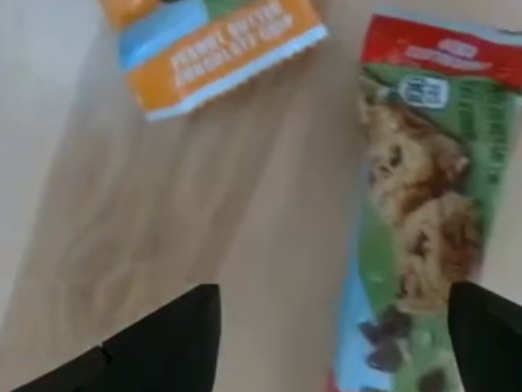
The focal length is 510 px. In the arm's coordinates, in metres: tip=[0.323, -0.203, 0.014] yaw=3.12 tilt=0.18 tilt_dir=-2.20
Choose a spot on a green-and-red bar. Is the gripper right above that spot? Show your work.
Green-and-red bar: pixel (424, 246)
Going straight down, the gripper lands at: (322, 277)
Gap right in the image ≈ 0.020 m
Gap up in the image ≈ 0.012 m
Image right, in the arm's axes = (cos(yaw), sin(yaw)) = (cos(3.12), sin(3.12)) = (-1.000, 0.022)
Image up, in the arm's axes = (-sin(yaw), cos(yaw)) = (-0.022, -1.000)
Move = gap right × image right + gap up × image up = 0.020 × (-1.000, 0.022) + 0.012 × (-0.022, -1.000) = (-0.020, -0.012) m
New position = tip + move = (0.323, -0.203) + (-0.020, -0.012) = (0.303, -0.215) m
Distance to move = √((-0.020)² + (-0.012)²) = 0.023 m
Lined up (within 0.02 m)? 0.023 ≥ 0.02, so no
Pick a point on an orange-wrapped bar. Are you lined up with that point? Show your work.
Orange-wrapped bar: pixel (204, 3)
Going straight down, the gripper lands at: (322, 277)
Gap right in the image ≈ -0.027 m
Gap up in the image ≈ 0.063 m
Image right, in the arm's axes = (cos(yaw), sin(yaw)) = (cos(3.12), sin(3.12)) = (-1.000, 0.022)
Image up, in the arm's axes = (-sin(yaw), cos(yaw)) = (-0.022, -1.000)
Move = gap right × image right + gap up × image up = -0.027 × (-1.000, 0.022) + 0.063 × (-0.022, -1.000) = (0.026, -0.064) m
New position = tip + move = (0.323, -0.203) + (0.026, -0.064) = (0.349, -0.267) m
Distance to move = √(0.026² + (-0.064)²) = 0.069 m
Lined up (within 0.02 m)? 0.069 ≥ 0.02, so no
